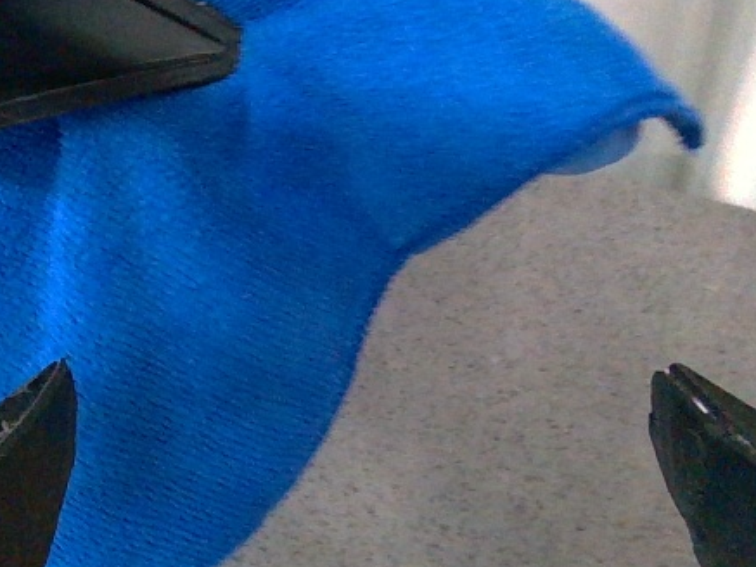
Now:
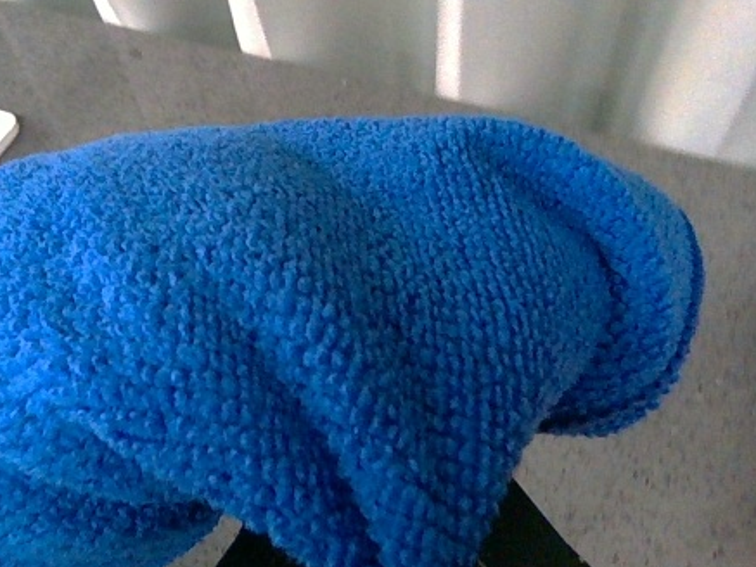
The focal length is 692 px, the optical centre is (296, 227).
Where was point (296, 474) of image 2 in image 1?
on the gripper
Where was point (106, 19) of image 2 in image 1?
hidden
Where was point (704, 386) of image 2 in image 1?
out of view
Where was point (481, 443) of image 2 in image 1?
on the gripper
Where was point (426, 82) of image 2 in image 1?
hidden
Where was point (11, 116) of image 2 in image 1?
hidden
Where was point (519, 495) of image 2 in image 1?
on the gripper
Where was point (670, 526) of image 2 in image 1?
hidden
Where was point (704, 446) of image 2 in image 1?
out of view
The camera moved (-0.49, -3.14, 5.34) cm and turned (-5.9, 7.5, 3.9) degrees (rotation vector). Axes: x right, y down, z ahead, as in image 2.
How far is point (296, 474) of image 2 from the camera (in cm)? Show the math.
In image 1: it moves with the camera, so can't triangulate
Depth ~ 6.2 cm
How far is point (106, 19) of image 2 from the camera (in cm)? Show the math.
In image 1: hidden, so can't triangulate
Depth ~ 60.9 cm
